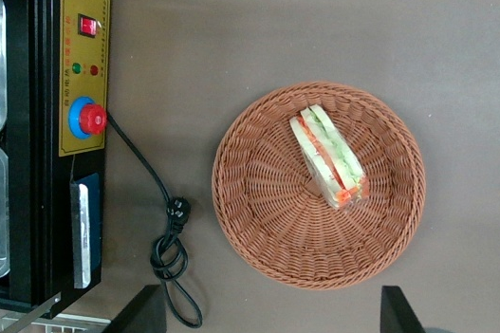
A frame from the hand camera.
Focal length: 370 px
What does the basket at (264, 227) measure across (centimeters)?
29.8 cm
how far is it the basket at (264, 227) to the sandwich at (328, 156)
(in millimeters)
181 mm
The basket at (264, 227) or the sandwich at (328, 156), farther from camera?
the basket
